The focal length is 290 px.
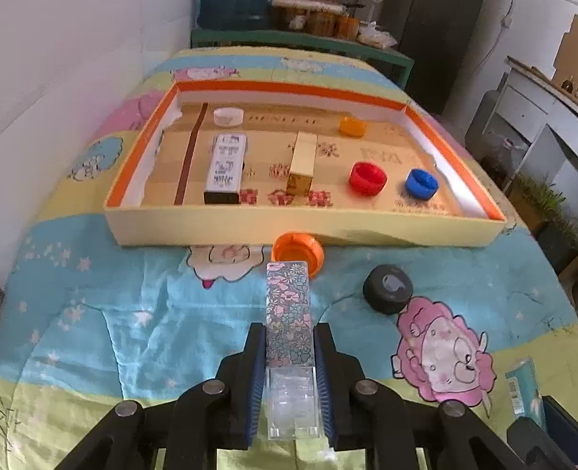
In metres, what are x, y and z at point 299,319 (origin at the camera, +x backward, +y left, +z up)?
(-0.117, -0.004, -0.035)

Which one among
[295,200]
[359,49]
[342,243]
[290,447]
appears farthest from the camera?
[359,49]

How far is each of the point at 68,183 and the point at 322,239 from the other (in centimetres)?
22.2

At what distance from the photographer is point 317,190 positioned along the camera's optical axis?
22.3 cm

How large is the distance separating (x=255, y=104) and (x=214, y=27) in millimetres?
745

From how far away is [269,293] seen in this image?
0.410 ft

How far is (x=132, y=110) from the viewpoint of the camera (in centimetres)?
30.0

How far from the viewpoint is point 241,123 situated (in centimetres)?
27.6

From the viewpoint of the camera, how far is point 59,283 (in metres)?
0.137

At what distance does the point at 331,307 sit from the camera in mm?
157

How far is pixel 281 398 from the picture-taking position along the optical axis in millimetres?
95

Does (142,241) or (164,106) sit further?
(164,106)

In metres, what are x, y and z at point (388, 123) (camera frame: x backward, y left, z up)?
(-0.342, -0.129, 0.147)

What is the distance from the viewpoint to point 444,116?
2.032m

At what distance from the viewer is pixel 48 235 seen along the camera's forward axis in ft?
0.522

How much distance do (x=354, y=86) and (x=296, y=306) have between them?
46.7cm

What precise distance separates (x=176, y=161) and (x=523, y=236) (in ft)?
1.185

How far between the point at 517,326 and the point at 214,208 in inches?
9.15

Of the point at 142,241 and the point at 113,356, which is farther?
the point at 142,241

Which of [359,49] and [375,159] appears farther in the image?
[359,49]

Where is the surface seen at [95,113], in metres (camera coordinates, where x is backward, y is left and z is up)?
(-0.270, 0.233, 0.153)

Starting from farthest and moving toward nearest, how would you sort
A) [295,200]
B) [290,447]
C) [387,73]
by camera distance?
[387,73], [295,200], [290,447]

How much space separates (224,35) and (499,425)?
1084 millimetres
